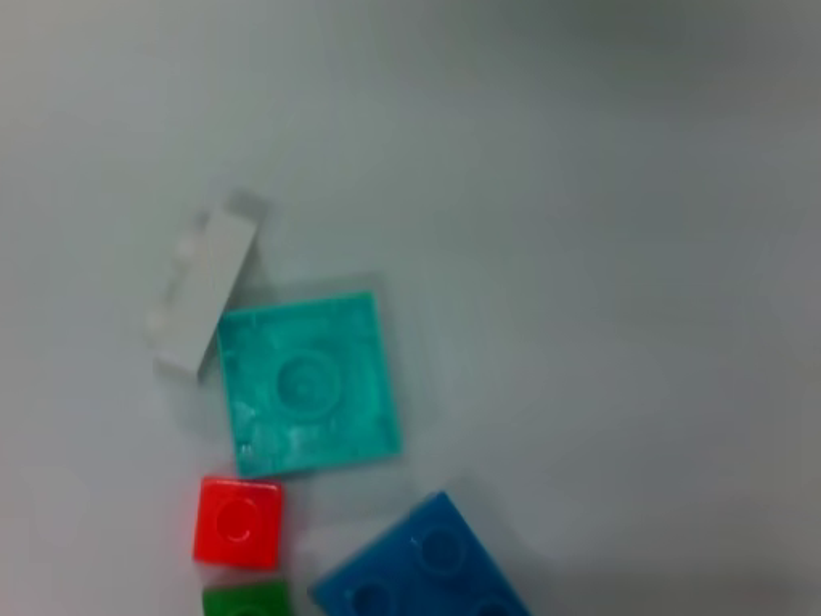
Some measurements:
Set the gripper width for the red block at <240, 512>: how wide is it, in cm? 1.5
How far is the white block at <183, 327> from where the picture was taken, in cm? 18.4
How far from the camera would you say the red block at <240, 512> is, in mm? 181
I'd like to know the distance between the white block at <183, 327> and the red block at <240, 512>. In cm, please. 3.6
